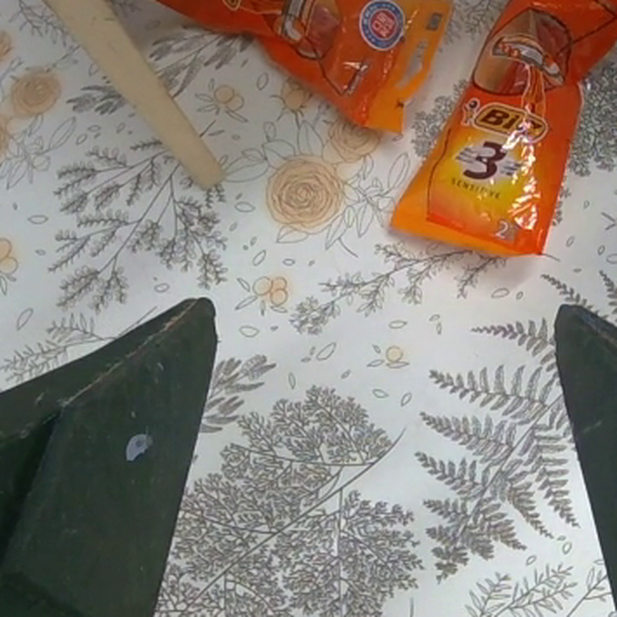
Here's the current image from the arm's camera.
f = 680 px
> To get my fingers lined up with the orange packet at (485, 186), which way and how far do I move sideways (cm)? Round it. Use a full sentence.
Centering the tool tip on the orange packet at (485, 186) calls for a sideways translation of 4 cm right.
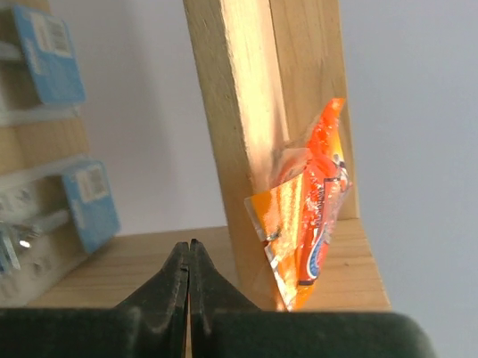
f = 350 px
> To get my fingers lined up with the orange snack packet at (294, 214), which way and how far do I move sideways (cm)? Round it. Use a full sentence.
Centering the tool tip on the orange snack packet at (294, 214) calls for a sideways translation of 4 cm right.
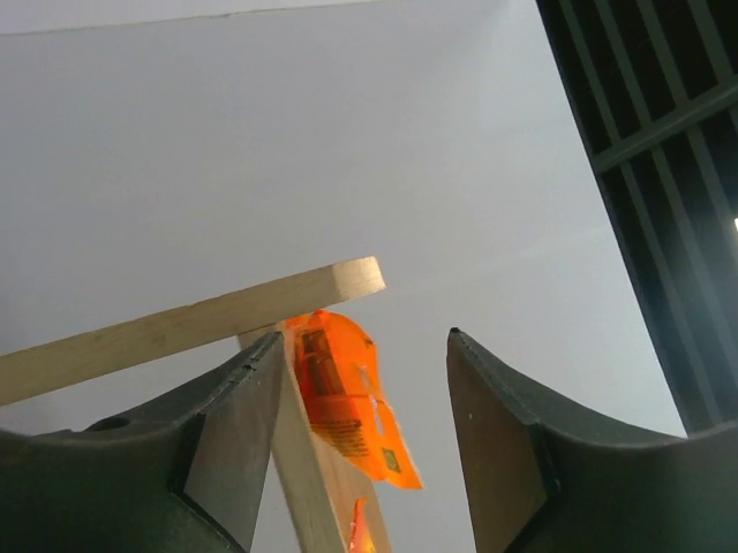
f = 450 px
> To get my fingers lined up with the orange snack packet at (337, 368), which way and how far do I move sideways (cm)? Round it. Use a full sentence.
Centering the tool tip on the orange snack packet at (337, 368) calls for a sideways translation of 1 cm left.
